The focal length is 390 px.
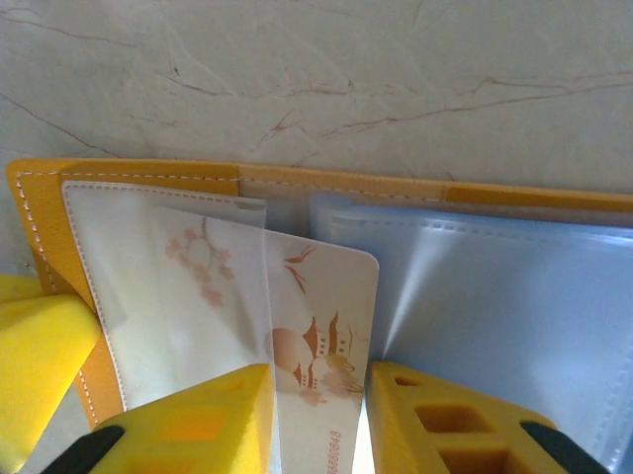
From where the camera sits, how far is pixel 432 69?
6.7 cm

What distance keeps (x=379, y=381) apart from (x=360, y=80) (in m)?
0.059

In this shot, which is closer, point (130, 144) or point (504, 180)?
point (504, 180)

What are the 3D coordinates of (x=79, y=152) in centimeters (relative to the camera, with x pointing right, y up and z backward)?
(-5.9, 2.2, -9.8)

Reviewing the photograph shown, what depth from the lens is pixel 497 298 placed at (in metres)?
0.074

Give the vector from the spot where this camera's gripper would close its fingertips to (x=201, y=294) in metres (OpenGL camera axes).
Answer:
(-0.028, 0.021, -0.001)

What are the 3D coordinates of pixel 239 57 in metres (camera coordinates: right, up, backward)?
(-0.014, 0.035, -0.075)

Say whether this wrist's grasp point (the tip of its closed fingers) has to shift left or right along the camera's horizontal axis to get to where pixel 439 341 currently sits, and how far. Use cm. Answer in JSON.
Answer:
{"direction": "right", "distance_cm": 2.5}

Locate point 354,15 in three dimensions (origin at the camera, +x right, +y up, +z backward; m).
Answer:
(0.007, 0.038, -0.066)

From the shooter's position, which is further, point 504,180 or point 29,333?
point 29,333

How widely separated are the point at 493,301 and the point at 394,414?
2.9cm

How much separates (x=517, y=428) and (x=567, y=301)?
0.084 ft

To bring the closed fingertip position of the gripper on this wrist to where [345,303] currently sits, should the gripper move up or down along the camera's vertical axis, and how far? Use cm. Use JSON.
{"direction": "up", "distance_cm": 2.1}

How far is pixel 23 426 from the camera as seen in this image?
0.295ft

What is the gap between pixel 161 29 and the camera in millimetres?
78

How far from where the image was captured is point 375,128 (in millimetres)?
74

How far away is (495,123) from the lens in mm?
67

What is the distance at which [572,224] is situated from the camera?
0.067 meters

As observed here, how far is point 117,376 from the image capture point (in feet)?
0.396

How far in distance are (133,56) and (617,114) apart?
3.59 inches

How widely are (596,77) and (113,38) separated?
91 mm

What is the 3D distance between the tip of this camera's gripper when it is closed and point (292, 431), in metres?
0.020

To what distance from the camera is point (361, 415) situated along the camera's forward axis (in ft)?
0.309

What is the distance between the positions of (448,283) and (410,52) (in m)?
0.043
